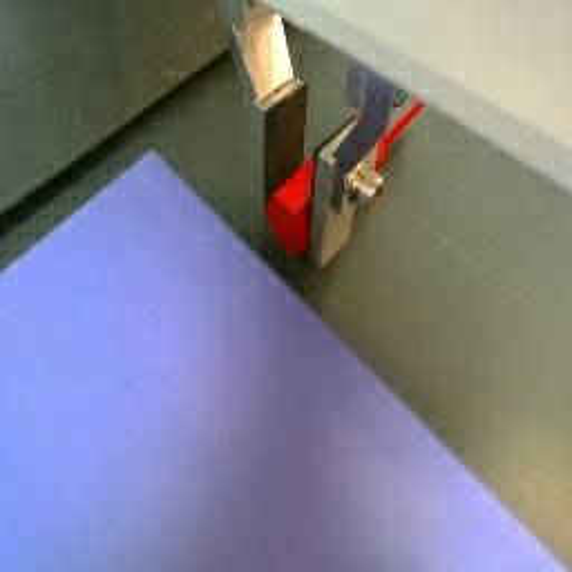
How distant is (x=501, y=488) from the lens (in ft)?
0.387

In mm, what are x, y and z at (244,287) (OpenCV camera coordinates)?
(-8, 0, 85)

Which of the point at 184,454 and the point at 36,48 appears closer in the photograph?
the point at 184,454

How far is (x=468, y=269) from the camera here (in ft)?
0.512

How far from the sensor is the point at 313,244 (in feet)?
0.481

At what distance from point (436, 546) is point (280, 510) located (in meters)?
0.029

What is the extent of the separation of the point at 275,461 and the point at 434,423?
8.3cm

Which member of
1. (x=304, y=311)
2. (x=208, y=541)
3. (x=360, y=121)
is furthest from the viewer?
(x=360, y=121)

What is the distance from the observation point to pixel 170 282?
0.086 meters

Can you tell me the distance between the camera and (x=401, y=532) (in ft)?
0.210

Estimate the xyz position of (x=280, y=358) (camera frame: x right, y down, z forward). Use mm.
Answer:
(0, 12, 78)

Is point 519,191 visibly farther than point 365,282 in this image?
Yes

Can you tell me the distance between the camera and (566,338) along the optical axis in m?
0.142

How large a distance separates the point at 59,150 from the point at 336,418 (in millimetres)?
166

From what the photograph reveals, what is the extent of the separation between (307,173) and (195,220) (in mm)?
74

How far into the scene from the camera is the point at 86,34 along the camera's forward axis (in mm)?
170

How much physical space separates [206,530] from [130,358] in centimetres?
3.2

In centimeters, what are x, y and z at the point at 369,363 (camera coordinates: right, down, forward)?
(3.5, 2.2, 13.7)

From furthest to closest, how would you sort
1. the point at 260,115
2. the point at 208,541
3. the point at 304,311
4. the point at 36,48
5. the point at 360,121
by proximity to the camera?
the point at 36,48
the point at 260,115
the point at 360,121
the point at 304,311
the point at 208,541

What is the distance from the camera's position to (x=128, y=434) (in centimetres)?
7.1

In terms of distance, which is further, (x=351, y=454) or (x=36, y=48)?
(x=36, y=48)

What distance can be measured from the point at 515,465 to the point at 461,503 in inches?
2.94

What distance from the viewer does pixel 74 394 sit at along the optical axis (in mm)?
74
